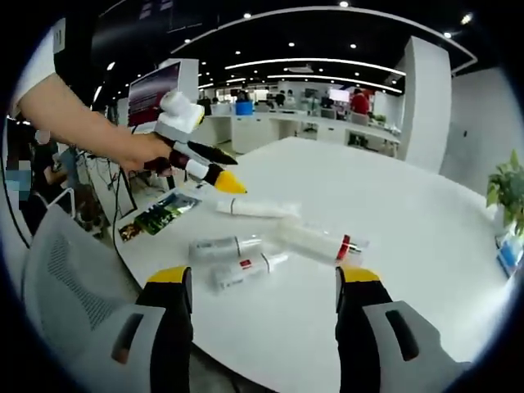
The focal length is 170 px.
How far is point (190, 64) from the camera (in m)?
3.404
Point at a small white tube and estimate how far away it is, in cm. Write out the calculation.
Location: (235, 206)
Endpoints: (217, 205), (299, 210)
Apparent span = √((299 - 217)² + (210 - 205)²) = 82 px
Real span ≈ 19.0 cm
Depth = focal length × real span / apparent span = 170 × 19.0 / 82 = 39.4 cm
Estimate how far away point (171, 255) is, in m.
0.269
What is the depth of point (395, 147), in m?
1.886
